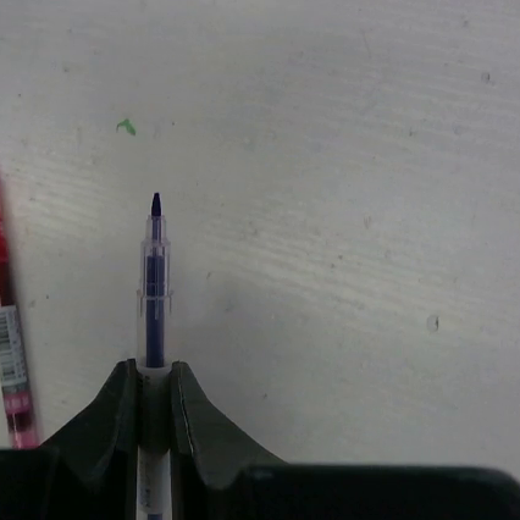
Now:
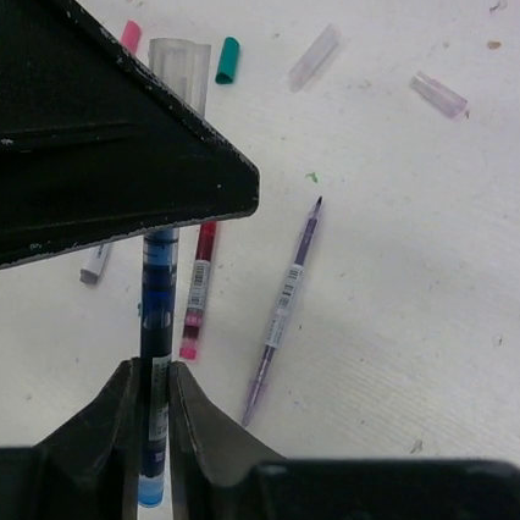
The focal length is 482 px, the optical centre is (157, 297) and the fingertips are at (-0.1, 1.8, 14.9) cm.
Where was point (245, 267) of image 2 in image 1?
[68, 295]
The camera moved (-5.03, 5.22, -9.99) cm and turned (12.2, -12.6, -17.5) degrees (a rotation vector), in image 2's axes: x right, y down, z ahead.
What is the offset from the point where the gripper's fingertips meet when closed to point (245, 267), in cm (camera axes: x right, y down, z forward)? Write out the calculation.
Same point in image 1: (68, 295)
Lens distortion: small
Without the rotation = (68, 295) rotated by (-12.2, 12.6, 17.5) degrees = (162, 386)
Shift in y = 386 - 267 = 119 px
Pixels from centre = 386 - 297 = 89 px
Depth = (focal length × move down - pixels from centre × move ahead) / shift = (482 × 5.22 - 89 × (-9.99)) / 119 = (2516.04 - (-889.11)) / 119 = 3405.15 / 119 = 28.6 cm
Right of the camera = (x - centre x) × depth / focal length = (245 - 157) × 28.6 / 482 = 5.2 cm
Down from the camera = (y - centre y) × depth / focal length = (267 - 297) × 28.6 / 482 = -1.8 cm
From the fingertips = (right, down, depth) - fingertips = (5.2, -1.8, 28.6) - (-0.1, 1.8, 14.9) = (5.3, -3.6, 13.7) cm
Would closing now pinch that exact spot? no
